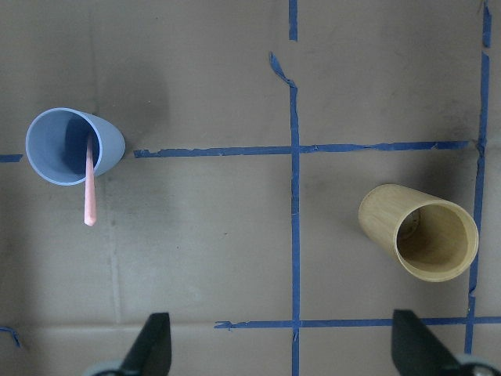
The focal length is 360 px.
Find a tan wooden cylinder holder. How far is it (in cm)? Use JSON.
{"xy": [418, 232], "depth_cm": 46.3}
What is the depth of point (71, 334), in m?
0.51
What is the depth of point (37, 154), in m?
0.38
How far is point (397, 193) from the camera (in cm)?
41.5
